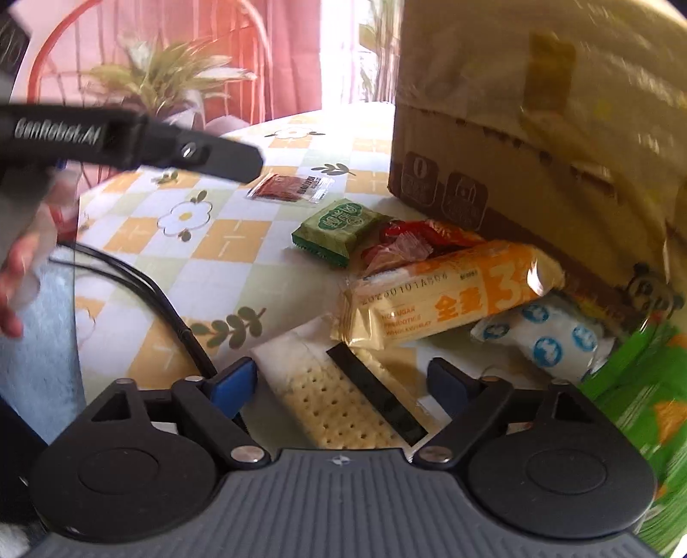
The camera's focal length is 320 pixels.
Is the orange bar under 2in across?
Answer:
yes
Is it left or right that the taped cardboard box at <537, 129> needs to move in order to be horizontally centred in the image?
Answer:
left
Starting at the orange bar in the picture, would you move down or up to reach the cracker packet at <326, 399>?
Answer:
down
